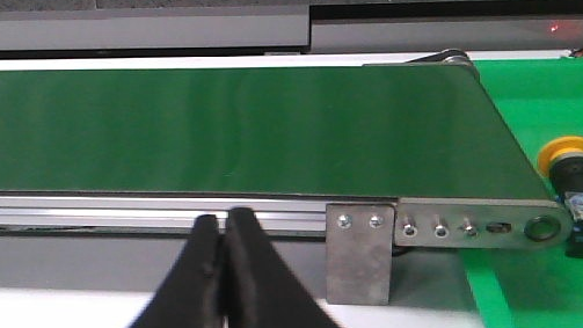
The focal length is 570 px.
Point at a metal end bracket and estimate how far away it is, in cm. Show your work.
Position in the image: (361, 253)
Endpoints: (326, 254), (391, 254)
Apparent size = 391 - 326 = 65 px
True size ≈ 3.3 cm
Distance = focal length × true size / apparent size = 570 × 3.3 / 65 = 28.9 cm
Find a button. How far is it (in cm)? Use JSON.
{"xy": [573, 183], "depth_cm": 34.0}
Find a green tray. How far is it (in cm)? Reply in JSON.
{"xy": [536, 299], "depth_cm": 30.4}
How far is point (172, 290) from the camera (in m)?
0.084
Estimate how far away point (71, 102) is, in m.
0.391
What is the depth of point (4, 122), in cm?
37.4
